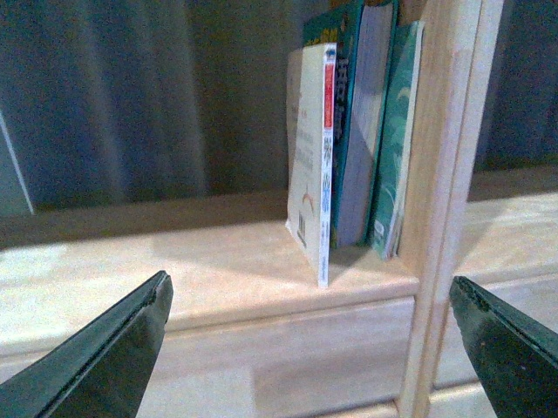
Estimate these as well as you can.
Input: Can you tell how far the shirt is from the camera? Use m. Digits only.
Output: shirt not found
